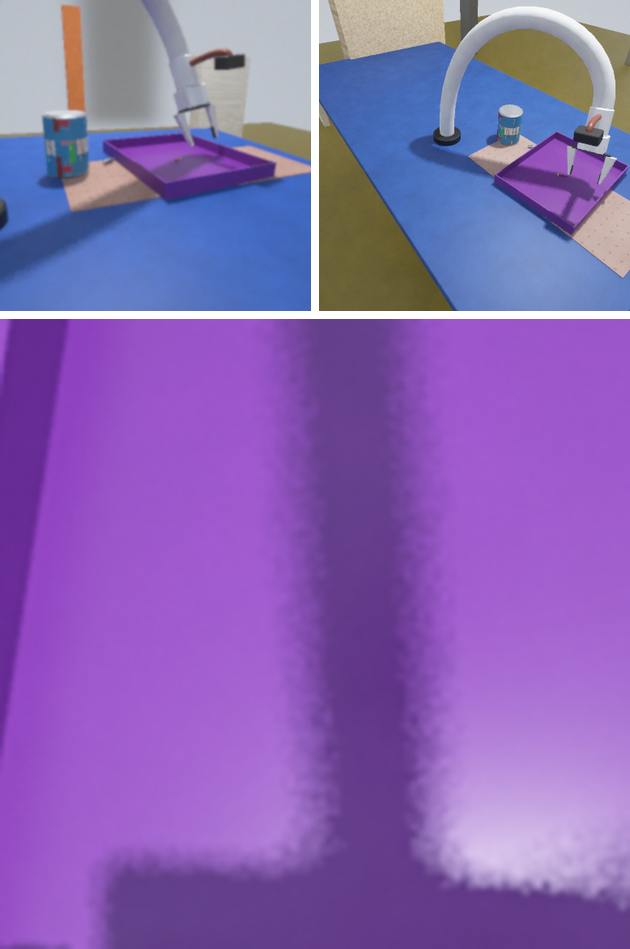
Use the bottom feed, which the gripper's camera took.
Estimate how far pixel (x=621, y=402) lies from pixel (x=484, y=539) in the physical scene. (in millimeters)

25 mm

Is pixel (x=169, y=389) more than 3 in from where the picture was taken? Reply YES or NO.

YES

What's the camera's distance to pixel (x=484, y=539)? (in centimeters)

18.4 cm

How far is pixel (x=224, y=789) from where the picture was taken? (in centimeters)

18.6 cm

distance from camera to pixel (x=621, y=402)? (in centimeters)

18.3 cm

